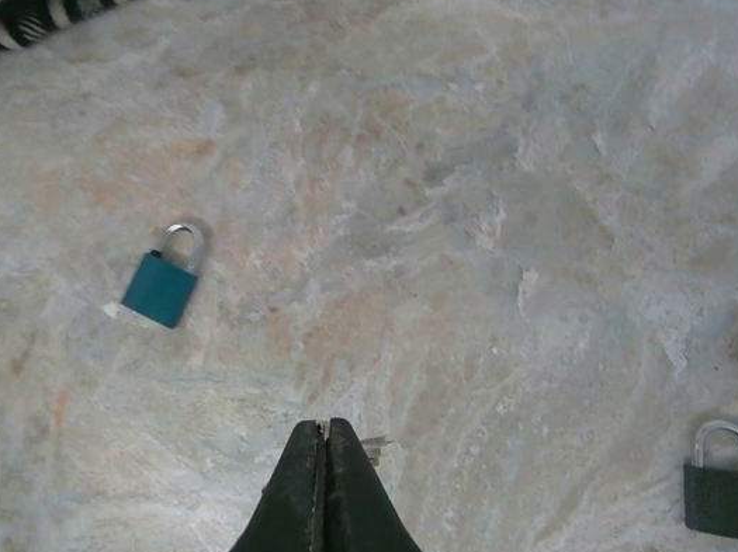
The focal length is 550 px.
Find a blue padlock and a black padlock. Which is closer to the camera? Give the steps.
Blue padlock: pixel (163, 281), depth ≈ 32.6 cm
Black padlock: pixel (721, 489), depth ≈ 24.7 cm
Comparison: 24.7 < 32.6
Closer to the camera: black padlock
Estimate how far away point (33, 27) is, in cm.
40.0
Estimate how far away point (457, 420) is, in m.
0.287
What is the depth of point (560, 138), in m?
0.310
